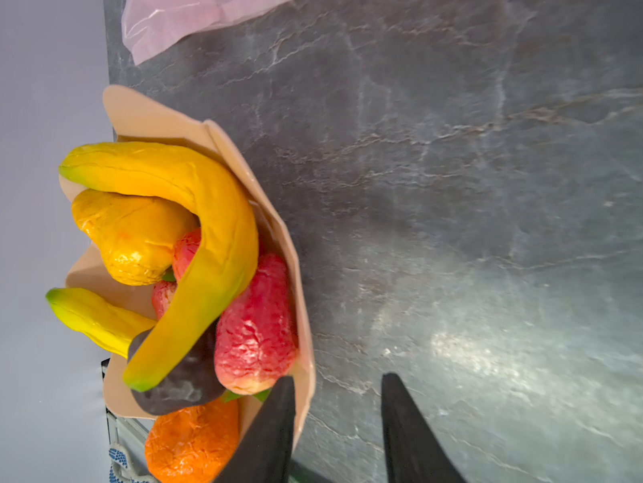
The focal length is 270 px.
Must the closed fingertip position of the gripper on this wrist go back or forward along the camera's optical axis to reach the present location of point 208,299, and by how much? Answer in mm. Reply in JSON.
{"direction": "forward", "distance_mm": 24}

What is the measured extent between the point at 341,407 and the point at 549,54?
0.214 metres

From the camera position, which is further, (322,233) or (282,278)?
(322,233)

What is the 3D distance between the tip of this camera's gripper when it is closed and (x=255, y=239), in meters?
0.071

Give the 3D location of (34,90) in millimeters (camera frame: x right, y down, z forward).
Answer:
(-304, -150, 292)

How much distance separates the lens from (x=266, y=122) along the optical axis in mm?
185

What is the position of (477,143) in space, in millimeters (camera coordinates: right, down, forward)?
(73, -43, 124)

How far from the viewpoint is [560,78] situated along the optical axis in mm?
105

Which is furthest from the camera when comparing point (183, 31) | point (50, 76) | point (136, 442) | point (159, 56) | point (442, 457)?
point (136, 442)

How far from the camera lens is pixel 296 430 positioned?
142 millimetres

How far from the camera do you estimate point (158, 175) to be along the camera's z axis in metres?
0.141

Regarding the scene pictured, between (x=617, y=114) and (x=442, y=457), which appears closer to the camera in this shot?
(x=442, y=457)

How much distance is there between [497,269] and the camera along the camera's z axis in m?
0.128

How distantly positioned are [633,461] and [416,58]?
19.6 cm

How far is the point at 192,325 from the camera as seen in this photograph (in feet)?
0.388

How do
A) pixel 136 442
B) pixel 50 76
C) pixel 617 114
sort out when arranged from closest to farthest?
pixel 617 114 < pixel 50 76 < pixel 136 442

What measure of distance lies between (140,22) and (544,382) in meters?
0.325

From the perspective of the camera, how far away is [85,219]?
16.8 centimetres

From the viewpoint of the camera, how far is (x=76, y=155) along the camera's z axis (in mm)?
159

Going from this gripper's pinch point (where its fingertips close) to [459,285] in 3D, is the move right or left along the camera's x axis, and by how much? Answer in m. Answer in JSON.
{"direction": "right", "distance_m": 0.069}

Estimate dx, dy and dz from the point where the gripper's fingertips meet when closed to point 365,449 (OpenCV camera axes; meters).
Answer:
(0.028, 0.085, 0.092)

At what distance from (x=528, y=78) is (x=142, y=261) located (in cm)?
21.1

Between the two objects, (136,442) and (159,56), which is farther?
(136,442)

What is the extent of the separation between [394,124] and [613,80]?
0.084m

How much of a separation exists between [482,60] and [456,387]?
0.154 metres

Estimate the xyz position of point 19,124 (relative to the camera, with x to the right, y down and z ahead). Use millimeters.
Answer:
(-317, -115, 291)

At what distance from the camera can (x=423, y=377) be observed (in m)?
0.157
